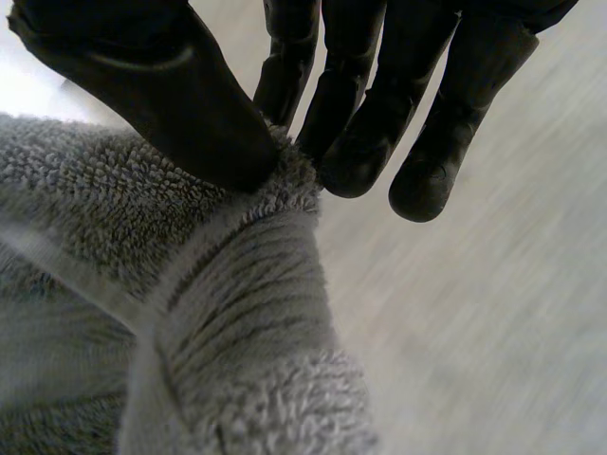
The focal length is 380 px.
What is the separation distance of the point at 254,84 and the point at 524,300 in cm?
57.4

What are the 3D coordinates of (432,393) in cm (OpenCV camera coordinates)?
(19.9, 25.6, 55.9)

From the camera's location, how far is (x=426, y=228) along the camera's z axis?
0.580 m

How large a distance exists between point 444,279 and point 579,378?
0.213m

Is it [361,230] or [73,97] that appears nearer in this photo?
[361,230]

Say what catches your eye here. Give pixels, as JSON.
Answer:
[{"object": "towel", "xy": [248, 303]}]

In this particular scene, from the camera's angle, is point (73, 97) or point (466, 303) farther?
point (73, 97)

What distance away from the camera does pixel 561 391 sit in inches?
19.90

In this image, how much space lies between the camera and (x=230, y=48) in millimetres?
721

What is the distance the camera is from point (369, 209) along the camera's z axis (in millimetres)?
611

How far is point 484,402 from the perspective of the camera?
1.756 ft

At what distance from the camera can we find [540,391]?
514 mm

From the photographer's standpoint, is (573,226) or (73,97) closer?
(573,226)

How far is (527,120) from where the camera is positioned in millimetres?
544

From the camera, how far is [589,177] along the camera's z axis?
513 mm

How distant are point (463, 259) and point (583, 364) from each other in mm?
204

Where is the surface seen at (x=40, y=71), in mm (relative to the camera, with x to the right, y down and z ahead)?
(-519, -306, 739)

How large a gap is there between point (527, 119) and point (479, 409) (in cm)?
43.0
